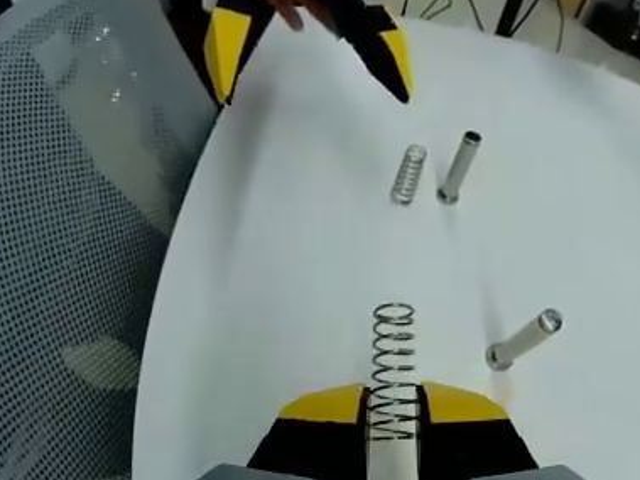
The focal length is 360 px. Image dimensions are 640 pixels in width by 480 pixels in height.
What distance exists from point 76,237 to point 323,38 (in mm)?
360

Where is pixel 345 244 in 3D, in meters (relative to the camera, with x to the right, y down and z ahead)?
(0.016, 0.003, 0.222)

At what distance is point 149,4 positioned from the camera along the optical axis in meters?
0.210

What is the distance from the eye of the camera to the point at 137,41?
210 mm

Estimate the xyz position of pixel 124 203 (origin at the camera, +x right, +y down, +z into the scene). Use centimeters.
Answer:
(-13.2, -2.3, 21.3)

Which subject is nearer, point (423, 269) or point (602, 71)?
point (423, 269)

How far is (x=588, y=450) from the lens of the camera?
0.139 m

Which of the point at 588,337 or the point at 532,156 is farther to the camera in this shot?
the point at 532,156

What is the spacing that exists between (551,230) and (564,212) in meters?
0.031

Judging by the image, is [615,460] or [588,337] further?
[588,337]

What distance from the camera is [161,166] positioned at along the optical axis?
0.245m

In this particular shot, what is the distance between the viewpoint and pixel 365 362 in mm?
180

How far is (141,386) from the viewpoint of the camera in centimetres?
16.7

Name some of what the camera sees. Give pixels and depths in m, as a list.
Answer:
- loose spring (409, 174): 0.248 m
- upright metal pin (522, 340): 0.149 m

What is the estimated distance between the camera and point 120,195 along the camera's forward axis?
0.211 meters

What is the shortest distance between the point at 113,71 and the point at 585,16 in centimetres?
505.7

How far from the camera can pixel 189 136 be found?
0.895 ft

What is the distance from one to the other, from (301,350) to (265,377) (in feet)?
0.079
